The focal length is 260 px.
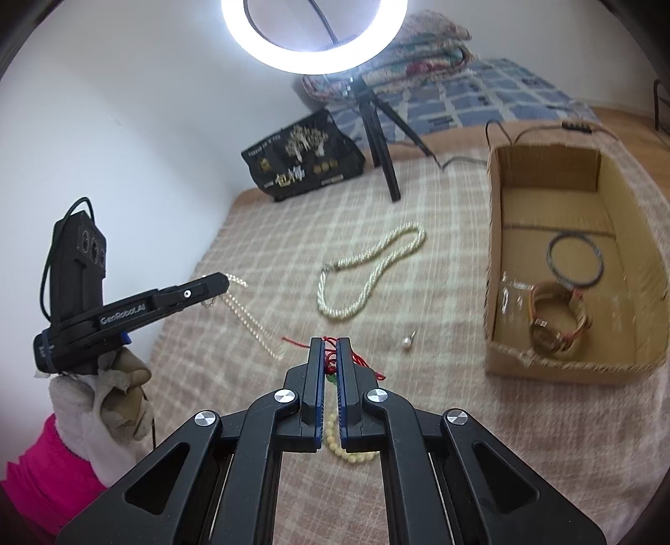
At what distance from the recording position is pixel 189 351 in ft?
1.309

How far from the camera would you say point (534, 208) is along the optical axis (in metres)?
0.226

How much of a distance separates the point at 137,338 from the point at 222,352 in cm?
29.9

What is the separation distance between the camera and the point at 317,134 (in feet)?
1.405

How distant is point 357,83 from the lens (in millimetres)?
300

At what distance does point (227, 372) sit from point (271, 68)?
1.131 meters

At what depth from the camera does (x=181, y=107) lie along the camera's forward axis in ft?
1.705

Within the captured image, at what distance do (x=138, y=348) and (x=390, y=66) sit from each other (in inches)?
49.38

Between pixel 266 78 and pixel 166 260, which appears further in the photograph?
pixel 266 78

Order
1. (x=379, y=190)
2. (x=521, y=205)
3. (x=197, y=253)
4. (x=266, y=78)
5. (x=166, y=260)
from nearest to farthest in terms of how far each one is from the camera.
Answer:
(x=521, y=205), (x=379, y=190), (x=166, y=260), (x=197, y=253), (x=266, y=78)

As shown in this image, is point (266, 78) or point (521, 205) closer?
point (521, 205)

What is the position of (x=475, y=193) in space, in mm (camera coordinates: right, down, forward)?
(198, -117, 297)

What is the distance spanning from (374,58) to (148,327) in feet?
3.911

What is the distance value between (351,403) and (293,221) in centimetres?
43.8

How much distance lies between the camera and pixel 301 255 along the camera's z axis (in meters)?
0.396

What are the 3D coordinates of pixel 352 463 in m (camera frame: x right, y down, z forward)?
(0.020, 0.159, 0.181)

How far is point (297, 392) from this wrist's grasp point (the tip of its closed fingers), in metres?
0.049

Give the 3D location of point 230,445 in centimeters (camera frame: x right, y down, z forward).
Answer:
(-3.0, 5.0, 6.2)

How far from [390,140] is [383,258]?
397mm

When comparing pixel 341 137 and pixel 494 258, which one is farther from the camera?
pixel 341 137

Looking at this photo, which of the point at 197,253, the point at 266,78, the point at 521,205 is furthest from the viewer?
the point at 266,78

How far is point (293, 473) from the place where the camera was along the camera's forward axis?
19.7cm

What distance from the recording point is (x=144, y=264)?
0.483 meters

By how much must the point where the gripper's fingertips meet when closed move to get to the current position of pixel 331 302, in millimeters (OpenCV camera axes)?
(1, -8, 180)

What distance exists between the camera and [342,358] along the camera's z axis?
0.102 meters

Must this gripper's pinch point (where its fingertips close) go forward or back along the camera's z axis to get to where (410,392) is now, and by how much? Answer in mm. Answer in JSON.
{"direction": "forward", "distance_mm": 71}

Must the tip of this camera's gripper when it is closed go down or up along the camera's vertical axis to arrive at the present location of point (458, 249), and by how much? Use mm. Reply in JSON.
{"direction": "up", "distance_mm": 70}
